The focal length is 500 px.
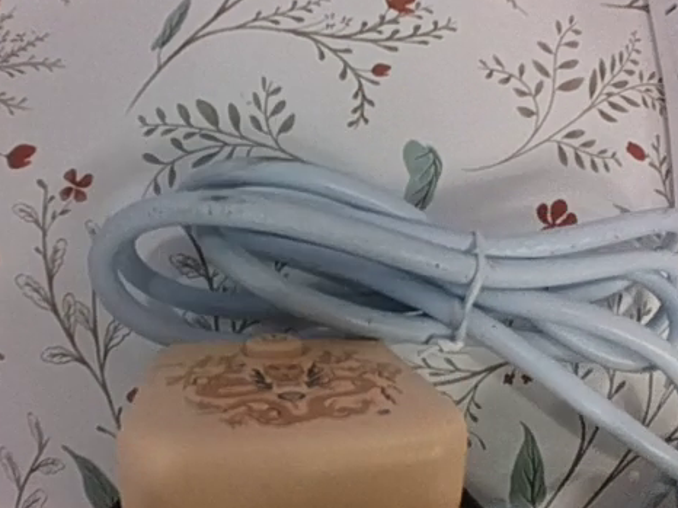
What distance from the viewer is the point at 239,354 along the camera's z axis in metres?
0.099

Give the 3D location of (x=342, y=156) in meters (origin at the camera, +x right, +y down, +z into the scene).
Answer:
(0.001, -0.030, 0.153)

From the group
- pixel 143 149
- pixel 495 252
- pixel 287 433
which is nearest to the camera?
pixel 287 433

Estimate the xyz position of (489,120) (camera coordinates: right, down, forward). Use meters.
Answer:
(0.051, -0.045, 0.158)

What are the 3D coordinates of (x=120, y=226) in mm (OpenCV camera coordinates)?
(-49, -6, 104)

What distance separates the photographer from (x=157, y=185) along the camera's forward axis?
148 millimetres

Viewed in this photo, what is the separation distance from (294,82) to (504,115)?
7.1 centimetres

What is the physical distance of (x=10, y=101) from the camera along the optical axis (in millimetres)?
146

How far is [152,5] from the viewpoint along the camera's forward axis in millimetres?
153

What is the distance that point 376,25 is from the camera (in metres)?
0.158

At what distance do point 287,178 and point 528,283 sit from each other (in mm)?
63

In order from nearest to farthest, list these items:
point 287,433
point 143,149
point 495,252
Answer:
point 287,433
point 495,252
point 143,149

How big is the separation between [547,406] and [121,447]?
135 mm

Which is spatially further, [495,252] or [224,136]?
[224,136]

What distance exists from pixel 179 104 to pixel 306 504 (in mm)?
129

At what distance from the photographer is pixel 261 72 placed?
0.504 feet

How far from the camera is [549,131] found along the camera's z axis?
0.159 meters

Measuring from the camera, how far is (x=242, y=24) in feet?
0.507

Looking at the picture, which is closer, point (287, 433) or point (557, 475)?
point (287, 433)

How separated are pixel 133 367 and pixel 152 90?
0.296 ft

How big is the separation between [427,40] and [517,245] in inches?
3.30

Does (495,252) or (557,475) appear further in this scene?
(557,475)

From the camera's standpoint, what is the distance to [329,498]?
0.217ft
